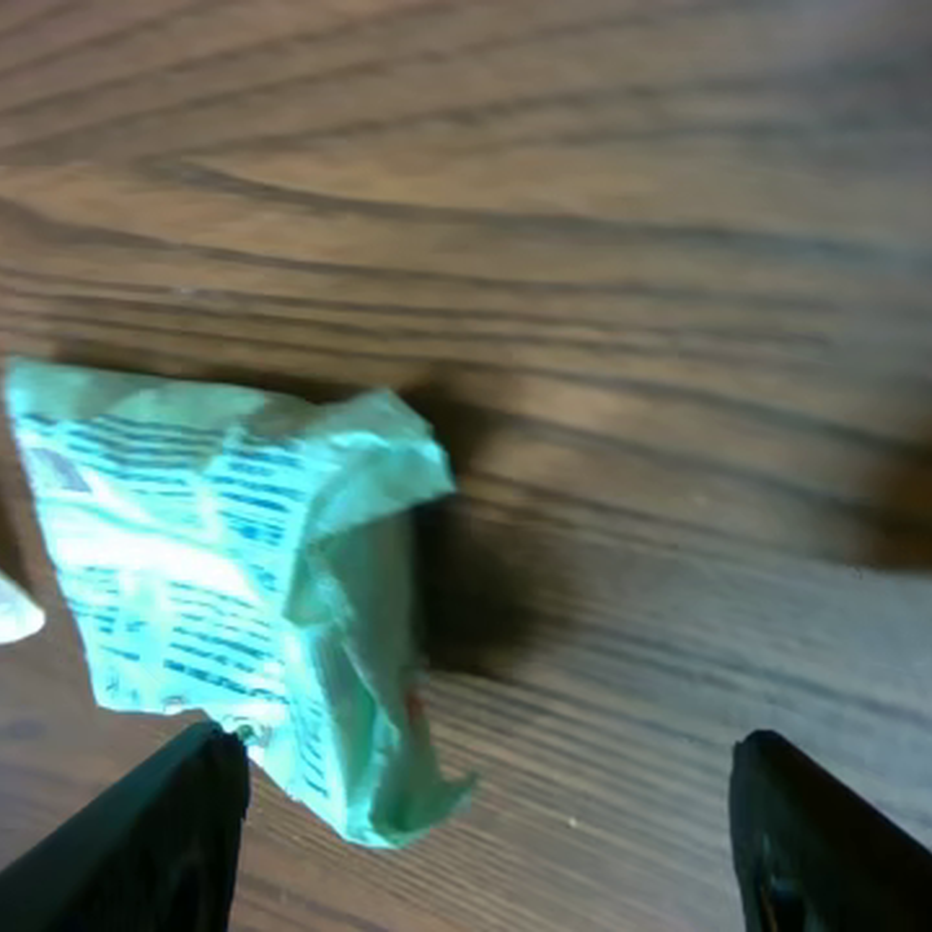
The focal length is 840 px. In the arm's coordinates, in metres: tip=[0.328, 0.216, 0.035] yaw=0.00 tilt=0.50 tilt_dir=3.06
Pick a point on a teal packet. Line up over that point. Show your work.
Teal packet: pixel (229, 493)
Where the gripper would land: (642, 592)
Offset right in the picture ≈ -0.058 m
Offset up in the picture ≈ 0.015 m
Picture right, in the arm's axes = (cos(yaw), sin(yaw)) = (cos(0.00), sin(0.00)) = (1.000, 0.000)
Picture up, in the arm's axes = (-sin(yaw), cos(yaw)) = (0.000, 1.000)
Move = offset right × picture right + offset up × picture up = -0.058 × (1.000, 0.000) + 0.015 × (0.000, 1.000) = (-0.058, 0.015) m
Goal = tip + move = (0.328, 0.216) + (-0.058, 0.015) = (0.270, 0.231) m
Length of the move = √((-0.058)² + 0.015²) = 0.060 m
Lined up before the move (within 0.02 m)? 0.060 ≥ 0.02, so no
